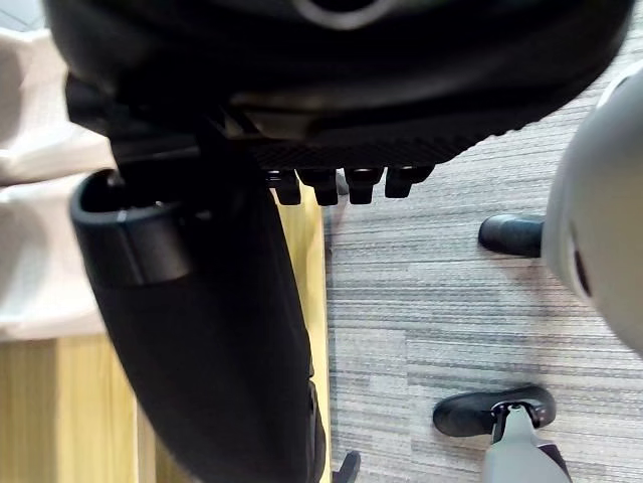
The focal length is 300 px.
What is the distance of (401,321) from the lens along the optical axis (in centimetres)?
56.1

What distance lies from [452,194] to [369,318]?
275mm

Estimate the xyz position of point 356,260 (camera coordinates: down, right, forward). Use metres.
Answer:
(0.030, 0.054, 0.599)

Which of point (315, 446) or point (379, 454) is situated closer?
point (315, 446)

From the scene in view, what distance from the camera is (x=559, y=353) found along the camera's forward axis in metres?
0.476

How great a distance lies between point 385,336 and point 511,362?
207mm

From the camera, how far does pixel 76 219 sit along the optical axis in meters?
0.043

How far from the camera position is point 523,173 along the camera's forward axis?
19.92 inches

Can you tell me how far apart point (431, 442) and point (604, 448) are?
254 mm

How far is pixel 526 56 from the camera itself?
4.3 cm

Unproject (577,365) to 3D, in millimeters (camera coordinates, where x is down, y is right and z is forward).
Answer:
(186, 383, 467)

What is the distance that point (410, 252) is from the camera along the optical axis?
563 millimetres

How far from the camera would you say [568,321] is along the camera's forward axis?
474mm

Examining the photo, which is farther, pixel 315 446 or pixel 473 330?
pixel 473 330

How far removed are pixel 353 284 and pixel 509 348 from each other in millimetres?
283

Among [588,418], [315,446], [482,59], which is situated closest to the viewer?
[482,59]

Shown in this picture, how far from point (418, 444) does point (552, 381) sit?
0.804ft

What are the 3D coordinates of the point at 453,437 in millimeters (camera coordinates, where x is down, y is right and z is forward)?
(320, 208, 507)

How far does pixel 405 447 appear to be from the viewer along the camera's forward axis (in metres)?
0.547

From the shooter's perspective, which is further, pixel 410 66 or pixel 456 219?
pixel 456 219

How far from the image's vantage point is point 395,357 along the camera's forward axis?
56.1 cm

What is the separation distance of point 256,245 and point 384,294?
0.539m

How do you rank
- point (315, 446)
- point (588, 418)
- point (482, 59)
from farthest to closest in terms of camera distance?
point (588, 418) → point (315, 446) → point (482, 59)
